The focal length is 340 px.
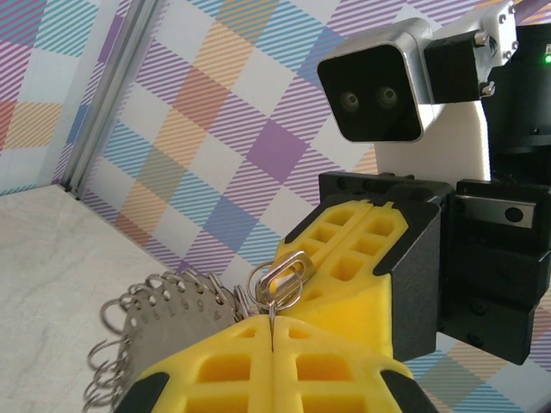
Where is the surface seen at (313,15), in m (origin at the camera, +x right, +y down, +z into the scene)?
(0.071, -0.318, 0.554)

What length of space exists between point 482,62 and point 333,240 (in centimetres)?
8.3

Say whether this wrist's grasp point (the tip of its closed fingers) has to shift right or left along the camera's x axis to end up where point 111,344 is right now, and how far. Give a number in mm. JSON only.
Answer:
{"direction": "left", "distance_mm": 208}

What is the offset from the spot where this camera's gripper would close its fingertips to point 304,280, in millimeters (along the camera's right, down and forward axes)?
(11, -10, 22)

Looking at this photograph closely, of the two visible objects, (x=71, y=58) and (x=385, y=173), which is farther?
(x=71, y=58)

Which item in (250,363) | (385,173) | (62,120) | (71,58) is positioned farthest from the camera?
(62,120)

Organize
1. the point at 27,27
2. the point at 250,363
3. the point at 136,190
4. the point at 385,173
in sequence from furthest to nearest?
1. the point at 136,190
2. the point at 27,27
3. the point at 385,173
4. the point at 250,363

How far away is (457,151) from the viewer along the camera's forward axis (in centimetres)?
14.5

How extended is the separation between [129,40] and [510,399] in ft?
3.19

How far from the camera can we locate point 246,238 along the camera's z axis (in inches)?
26.93

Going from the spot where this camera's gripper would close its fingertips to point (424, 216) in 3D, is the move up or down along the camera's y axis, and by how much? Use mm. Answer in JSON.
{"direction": "up", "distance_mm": 32}

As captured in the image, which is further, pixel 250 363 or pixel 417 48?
pixel 417 48

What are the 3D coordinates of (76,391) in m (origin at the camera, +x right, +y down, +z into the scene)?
(-0.227, 0.214, 0.390)

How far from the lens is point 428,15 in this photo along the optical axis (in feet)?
1.69

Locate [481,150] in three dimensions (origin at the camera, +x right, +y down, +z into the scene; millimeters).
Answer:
(88, -24, 140)

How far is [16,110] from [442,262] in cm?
62.9

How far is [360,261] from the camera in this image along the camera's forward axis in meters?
0.11

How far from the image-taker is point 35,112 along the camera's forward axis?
55.5 centimetres

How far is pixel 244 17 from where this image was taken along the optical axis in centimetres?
58.2

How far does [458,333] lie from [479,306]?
0.02 meters

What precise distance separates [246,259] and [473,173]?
0.58 metres

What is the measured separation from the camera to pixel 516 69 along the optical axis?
0.549ft

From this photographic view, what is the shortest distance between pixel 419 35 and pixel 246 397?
0.422 ft

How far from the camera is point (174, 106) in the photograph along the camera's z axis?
0.65m

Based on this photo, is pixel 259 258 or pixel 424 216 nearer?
pixel 424 216

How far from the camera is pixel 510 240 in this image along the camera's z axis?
0.13 metres

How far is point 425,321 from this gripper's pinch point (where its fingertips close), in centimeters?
6.5
